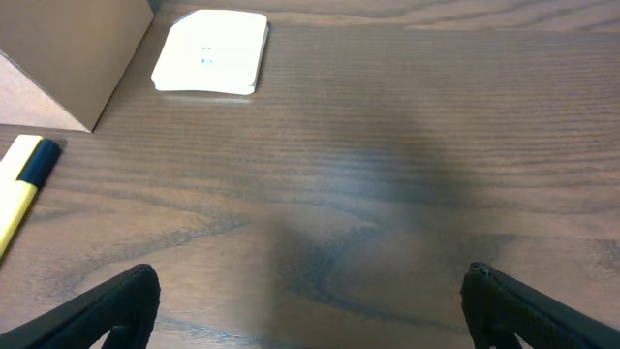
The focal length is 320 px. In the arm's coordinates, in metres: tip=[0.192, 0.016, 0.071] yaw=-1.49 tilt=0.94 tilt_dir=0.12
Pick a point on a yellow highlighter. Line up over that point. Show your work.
Yellow highlighter: at (21, 189)
Where the gripper would land: (313, 315)
Error right in the picture ≈ -0.186 m
Error up in the picture ≈ 0.069 m
Picture right, in the arm's axes = (cos(yaw), sin(yaw)) = (cos(-1.49), sin(-1.49)) = (0.081, -0.997)
Picture up, in the arm's axes = (-sin(yaw), cos(yaw)) = (0.997, 0.081)
Move = error right × picture right + error up × picture up = -0.186 × (0.081, -0.997) + 0.069 × (0.997, 0.081) = (0.054, 0.191) m
Goal = tip + move = (0.192, 0.016) + (0.054, 0.191) = (0.246, 0.207) m
Length of the move = √(0.054² + 0.191²) = 0.198 m
Lined up before the move (within 0.02 m)? 0.198 ≥ 0.02, so no
